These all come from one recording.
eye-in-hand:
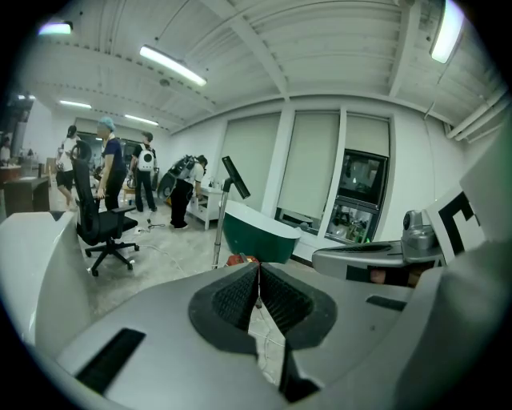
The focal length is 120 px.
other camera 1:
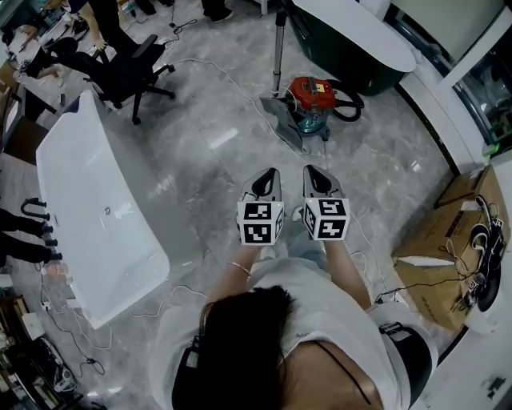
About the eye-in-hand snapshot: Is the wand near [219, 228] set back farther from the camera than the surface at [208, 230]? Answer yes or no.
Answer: No.
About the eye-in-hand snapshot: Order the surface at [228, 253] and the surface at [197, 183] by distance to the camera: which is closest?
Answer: surface at [228, 253]
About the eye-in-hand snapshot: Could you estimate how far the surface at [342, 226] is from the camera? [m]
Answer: 1.66
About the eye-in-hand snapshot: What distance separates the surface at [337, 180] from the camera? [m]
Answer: 1.48
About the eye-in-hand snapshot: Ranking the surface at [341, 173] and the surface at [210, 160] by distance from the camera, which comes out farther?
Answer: surface at [210, 160]
